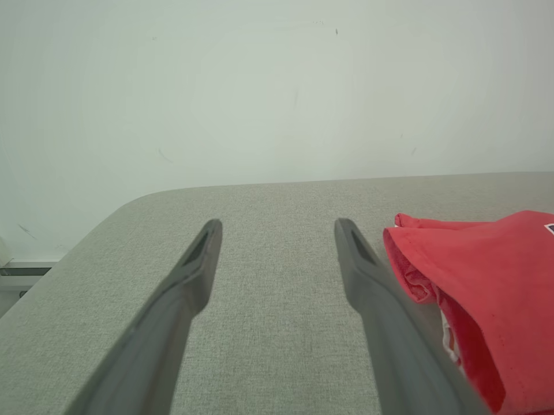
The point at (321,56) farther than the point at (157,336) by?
52.4 centimeters more distance.
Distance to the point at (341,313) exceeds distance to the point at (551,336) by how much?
Around 7.2 centimeters, I think.
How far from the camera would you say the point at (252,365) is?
20.6 centimeters from the camera.
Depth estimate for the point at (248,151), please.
The depth is 67.1 centimeters.
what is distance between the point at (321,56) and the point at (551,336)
About 58.3 centimeters, straight-line.
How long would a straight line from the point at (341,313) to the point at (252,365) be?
Looks like 8.5 centimeters.
